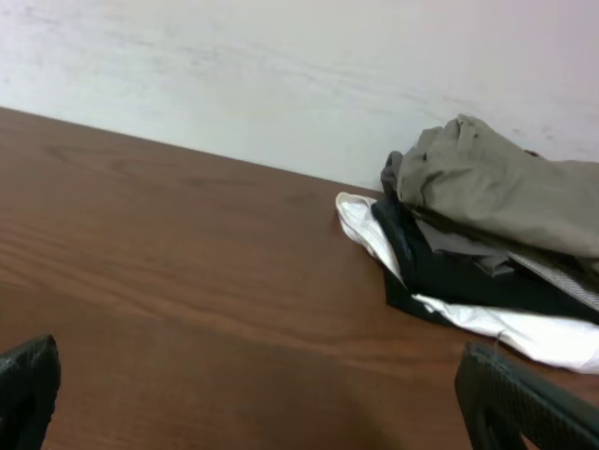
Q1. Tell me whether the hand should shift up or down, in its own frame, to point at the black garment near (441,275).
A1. down

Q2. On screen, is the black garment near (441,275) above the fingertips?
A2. yes

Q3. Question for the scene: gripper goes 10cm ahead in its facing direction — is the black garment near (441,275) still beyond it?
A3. yes

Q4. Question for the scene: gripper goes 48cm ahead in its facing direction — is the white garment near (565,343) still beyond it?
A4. no

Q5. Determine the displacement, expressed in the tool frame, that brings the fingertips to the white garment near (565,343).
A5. 26.5cm to the right, 16.7cm down and 20.3cm forward

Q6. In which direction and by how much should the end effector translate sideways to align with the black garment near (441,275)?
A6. 16.1cm to the right

